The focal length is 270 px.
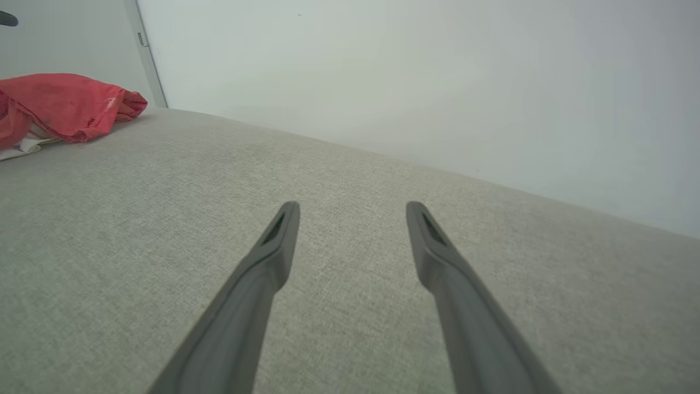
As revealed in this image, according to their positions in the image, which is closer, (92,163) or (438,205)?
(438,205)

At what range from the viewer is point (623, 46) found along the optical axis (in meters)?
0.320

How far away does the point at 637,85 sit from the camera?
0.328m

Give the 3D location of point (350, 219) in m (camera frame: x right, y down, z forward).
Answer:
(0.001, 0.019, 0.212)

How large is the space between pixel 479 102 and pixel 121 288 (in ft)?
1.595

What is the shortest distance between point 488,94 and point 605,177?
0.710 ft

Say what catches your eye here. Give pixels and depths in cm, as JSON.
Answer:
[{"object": "wall", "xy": [383, 65], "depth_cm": 47.4}]

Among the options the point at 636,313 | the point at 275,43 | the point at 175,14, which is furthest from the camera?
the point at 175,14

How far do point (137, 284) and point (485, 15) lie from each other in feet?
1.638

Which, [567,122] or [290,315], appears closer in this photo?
[290,315]

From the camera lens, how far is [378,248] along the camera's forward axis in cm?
18.6

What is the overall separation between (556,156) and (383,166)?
30.3 centimetres

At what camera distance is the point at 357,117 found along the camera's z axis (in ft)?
1.778

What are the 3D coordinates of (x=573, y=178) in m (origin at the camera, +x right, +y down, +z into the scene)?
(0.355, -0.026, 0.410)

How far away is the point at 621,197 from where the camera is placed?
39.0 cm

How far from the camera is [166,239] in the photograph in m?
0.183

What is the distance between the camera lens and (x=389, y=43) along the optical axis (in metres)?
0.453

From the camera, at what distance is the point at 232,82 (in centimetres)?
66.4
